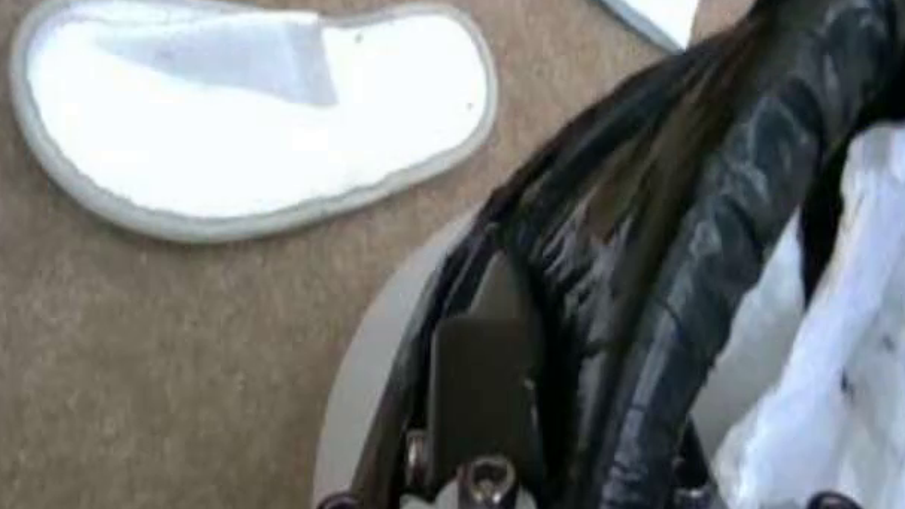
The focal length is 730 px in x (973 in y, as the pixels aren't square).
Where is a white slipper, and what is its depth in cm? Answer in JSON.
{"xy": [200, 121], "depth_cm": 35.1}
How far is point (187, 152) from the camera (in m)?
0.347
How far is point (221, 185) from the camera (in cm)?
35.6
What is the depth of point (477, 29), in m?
0.508
